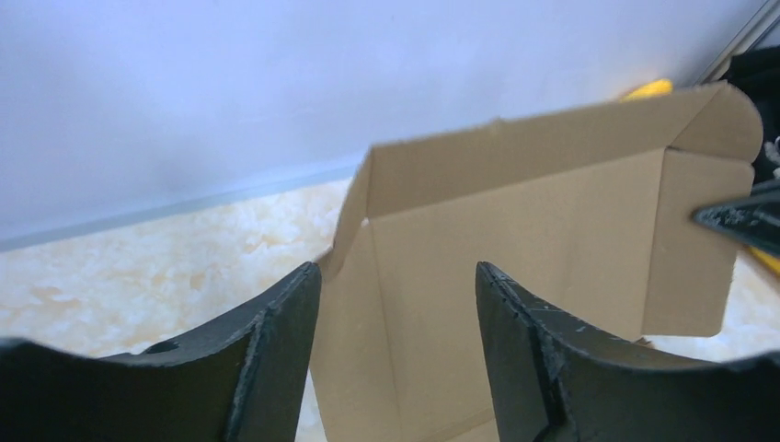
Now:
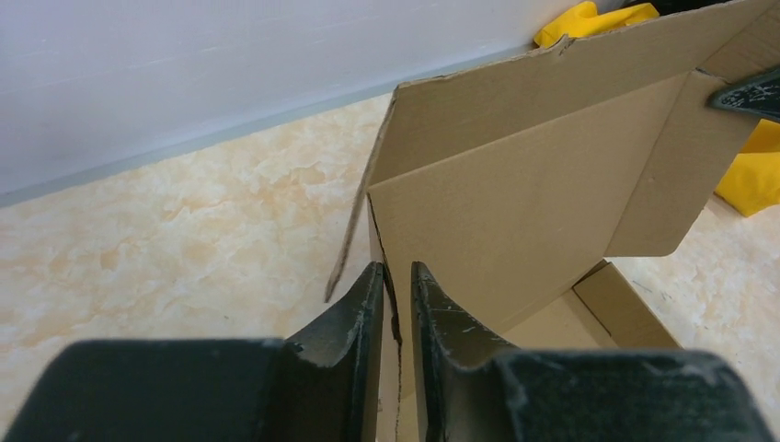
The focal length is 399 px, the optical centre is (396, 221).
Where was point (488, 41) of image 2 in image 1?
hidden
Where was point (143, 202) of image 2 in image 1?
[230, 234]
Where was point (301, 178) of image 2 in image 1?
hidden
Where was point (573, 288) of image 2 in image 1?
hidden
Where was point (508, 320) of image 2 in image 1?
hidden
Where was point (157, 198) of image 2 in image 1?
[242, 232]
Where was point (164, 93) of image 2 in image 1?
[261, 143]
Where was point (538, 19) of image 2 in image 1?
[609, 95]
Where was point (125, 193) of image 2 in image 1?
[217, 225]
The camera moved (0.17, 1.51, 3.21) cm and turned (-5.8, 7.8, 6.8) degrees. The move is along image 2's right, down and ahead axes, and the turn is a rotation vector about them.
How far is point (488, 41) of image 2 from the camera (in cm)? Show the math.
Match in image 1: hidden, so can't triangulate
Depth ~ 62.1 cm
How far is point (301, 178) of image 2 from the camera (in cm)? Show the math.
Match in image 1: hidden, so can't triangulate
Depth ~ 43.2 cm
